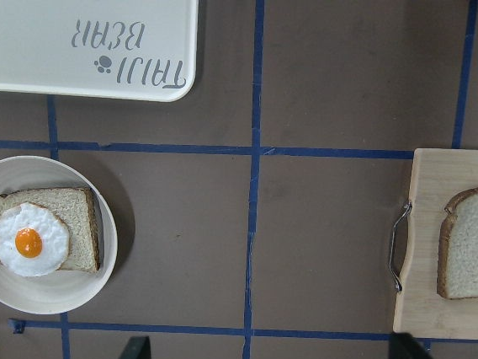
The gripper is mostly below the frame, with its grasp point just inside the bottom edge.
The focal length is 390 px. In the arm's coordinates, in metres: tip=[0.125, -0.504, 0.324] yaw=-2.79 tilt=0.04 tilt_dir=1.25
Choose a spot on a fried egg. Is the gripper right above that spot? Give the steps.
Fried egg: at (31, 236)
Spot straight below the gripper: (254, 212)
Gap right in the image ≈ -0.266 m
Gap up in the image ≈ -0.019 m
Image right, in the arm's axes = (cos(yaw), sin(yaw)) = (cos(-2.79), sin(-2.79)) = (-0.939, -0.344)
Image up, in the arm's axes = (-sin(yaw), cos(yaw)) = (0.344, -0.939)
Move = gap right × image right + gap up × image up = -0.266 × (-0.939, -0.344) + (-0.019) × (0.344, -0.939) = (0.243, 0.109) m
New position = tip + move = (0.125, -0.504) + (0.243, 0.109) = (0.368, -0.395) m
Distance to move = √(0.243² + 0.109²) = 0.266 m
Lined up (within 0.02 m)? 0.266 ≥ 0.02, so no
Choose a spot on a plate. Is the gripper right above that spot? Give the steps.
Plate: at (55, 292)
Spot straight below the gripper: (254, 212)
Gap right in the image ≈ -0.257 m
Gap up in the image ≈ -0.099 m
Image right, in the arm's axes = (cos(yaw), sin(yaw)) = (cos(-2.79), sin(-2.79)) = (-0.939, -0.344)
Image up, in the arm's axes = (-sin(yaw), cos(yaw)) = (0.344, -0.939)
Move = gap right × image right + gap up × image up = -0.257 × (-0.939, -0.344) + (-0.099) × (0.344, -0.939) = (0.207, 0.181) m
New position = tip + move = (0.125, -0.504) + (0.207, 0.181) = (0.332, -0.323) m
Distance to move = √(0.207² + 0.181²) = 0.275 m
Lined up (within 0.02 m)? 0.275 ≥ 0.02, so no
